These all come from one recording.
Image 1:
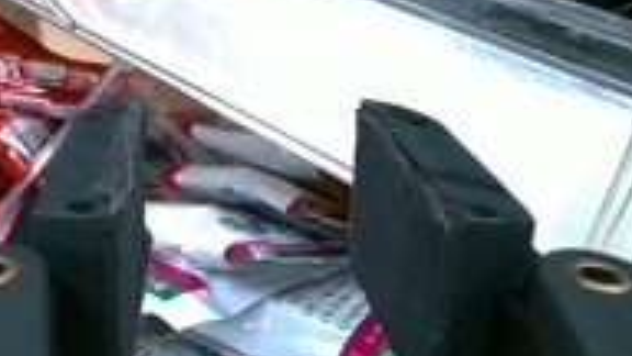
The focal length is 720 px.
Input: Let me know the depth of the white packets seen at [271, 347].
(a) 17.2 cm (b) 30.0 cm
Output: (a) 17.2 cm
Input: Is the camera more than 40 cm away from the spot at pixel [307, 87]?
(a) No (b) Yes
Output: (a) No
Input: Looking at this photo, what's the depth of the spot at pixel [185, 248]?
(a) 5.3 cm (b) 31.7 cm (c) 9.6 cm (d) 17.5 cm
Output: (d) 17.5 cm
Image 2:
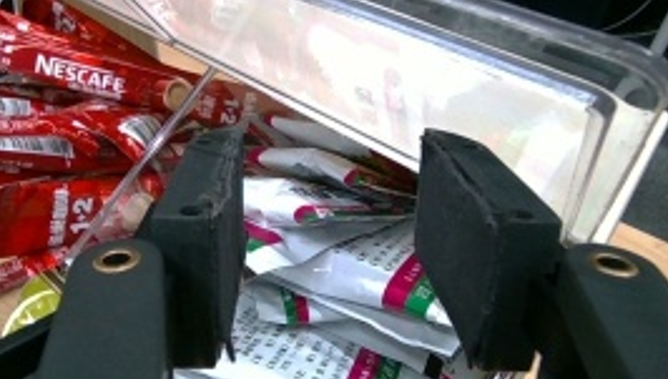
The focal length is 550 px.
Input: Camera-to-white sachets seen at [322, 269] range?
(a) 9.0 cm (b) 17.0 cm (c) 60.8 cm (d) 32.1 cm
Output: (b) 17.0 cm
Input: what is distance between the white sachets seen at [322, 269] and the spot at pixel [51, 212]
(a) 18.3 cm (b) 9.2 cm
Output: (b) 9.2 cm
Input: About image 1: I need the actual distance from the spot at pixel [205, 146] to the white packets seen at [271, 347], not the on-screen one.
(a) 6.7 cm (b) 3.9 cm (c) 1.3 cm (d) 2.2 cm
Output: (a) 6.7 cm
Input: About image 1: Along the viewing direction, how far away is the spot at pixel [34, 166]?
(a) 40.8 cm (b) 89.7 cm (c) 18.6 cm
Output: (c) 18.6 cm
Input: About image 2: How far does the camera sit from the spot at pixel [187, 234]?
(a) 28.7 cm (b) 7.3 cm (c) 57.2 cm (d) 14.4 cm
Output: (b) 7.3 cm
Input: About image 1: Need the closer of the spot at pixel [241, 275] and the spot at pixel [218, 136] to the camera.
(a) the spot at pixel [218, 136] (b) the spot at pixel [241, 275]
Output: (b) the spot at pixel [241, 275]
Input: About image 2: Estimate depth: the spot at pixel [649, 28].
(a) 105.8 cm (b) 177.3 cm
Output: (b) 177.3 cm
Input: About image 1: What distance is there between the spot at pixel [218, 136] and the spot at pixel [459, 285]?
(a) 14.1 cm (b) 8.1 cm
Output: (a) 14.1 cm
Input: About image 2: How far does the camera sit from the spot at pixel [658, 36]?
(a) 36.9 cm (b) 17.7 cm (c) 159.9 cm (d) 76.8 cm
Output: (c) 159.9 cm
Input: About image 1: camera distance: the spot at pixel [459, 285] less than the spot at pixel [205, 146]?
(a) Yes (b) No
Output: (a) Yes
